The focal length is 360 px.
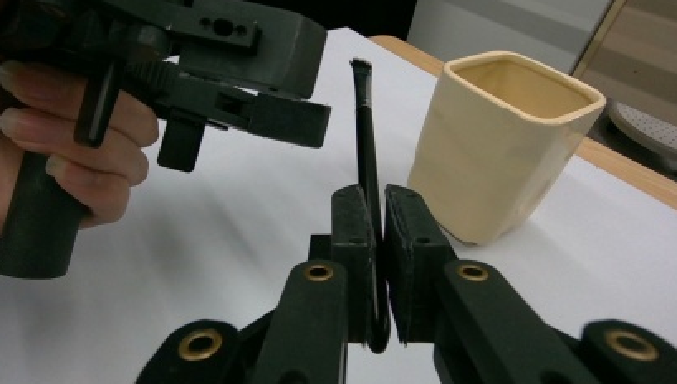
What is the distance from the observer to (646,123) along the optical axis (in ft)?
4.945

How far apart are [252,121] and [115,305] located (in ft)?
0.426

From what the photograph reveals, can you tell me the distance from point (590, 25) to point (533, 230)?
123.0cm

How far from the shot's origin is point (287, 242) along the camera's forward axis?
0.813 ft

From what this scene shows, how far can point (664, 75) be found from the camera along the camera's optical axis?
108.3 centimetres

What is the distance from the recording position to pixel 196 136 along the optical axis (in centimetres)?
18.3

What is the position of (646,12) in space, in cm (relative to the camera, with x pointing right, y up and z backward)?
(91.5, 53.4, -105.8)

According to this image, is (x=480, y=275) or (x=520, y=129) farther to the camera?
(x=520, y=129)

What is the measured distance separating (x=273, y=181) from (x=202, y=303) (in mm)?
114

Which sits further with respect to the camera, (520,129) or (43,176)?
(520,129)

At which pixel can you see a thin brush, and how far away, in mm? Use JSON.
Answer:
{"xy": [364, 120], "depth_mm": 142}

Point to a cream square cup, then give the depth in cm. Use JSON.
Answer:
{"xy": [505, 144], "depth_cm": 20.0}

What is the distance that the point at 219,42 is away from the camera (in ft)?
0.324

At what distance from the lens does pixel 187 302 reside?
0.208m

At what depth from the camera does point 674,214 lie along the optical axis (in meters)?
0.314

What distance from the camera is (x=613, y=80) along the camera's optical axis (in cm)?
118.3

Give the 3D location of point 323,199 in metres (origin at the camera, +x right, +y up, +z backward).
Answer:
(-0.012, -0.006, -0.283)

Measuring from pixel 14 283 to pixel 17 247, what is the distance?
0.273 ft
